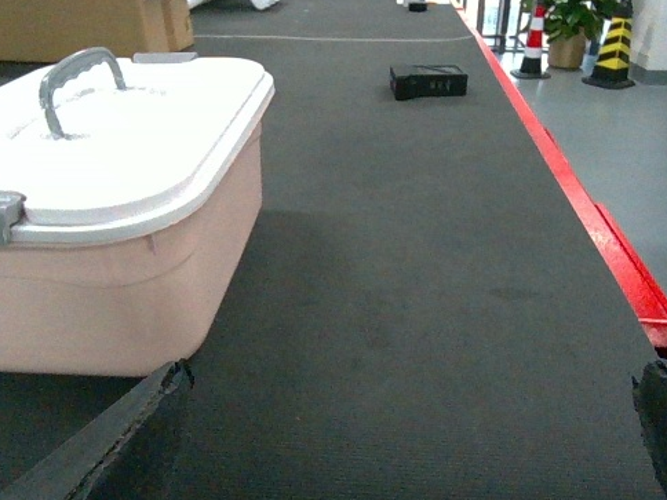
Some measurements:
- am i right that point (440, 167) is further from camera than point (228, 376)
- Yes.
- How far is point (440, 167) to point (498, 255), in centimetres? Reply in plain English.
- Straight line: 22.8 cm.
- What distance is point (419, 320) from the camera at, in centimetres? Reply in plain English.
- About 45.9 cm.
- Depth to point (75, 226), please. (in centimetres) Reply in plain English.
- About 30.3 cm.
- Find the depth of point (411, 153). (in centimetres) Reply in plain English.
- The depth is 78.4 cm.
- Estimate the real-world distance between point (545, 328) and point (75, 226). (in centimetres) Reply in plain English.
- 35.0 cm or so.
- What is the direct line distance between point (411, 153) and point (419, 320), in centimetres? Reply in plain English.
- 38.2 cm
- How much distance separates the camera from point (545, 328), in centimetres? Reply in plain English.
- Point (545, 328) sits about 44.3 cm away.
